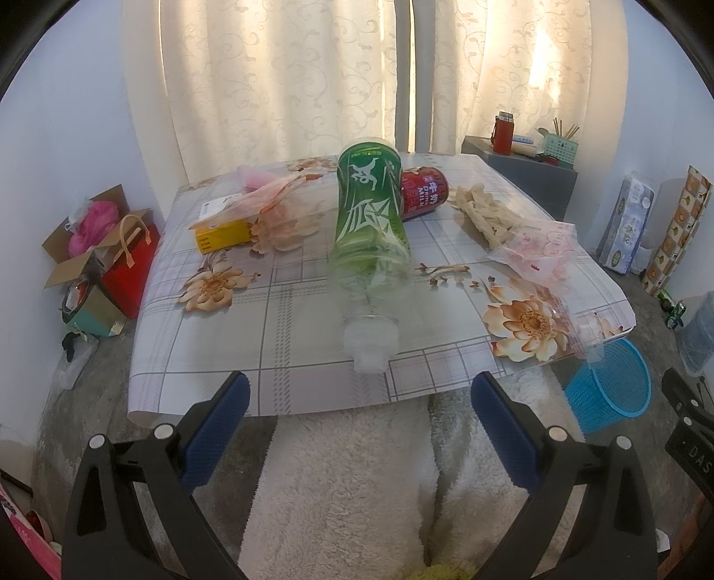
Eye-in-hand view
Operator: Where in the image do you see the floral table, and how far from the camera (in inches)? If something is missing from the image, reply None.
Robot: (277, 321), 9in
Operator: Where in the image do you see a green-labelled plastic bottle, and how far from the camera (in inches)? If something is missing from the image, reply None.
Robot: (371, 232), 8in
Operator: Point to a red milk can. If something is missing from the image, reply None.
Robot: (424, 192)
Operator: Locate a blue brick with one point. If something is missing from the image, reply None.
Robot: None
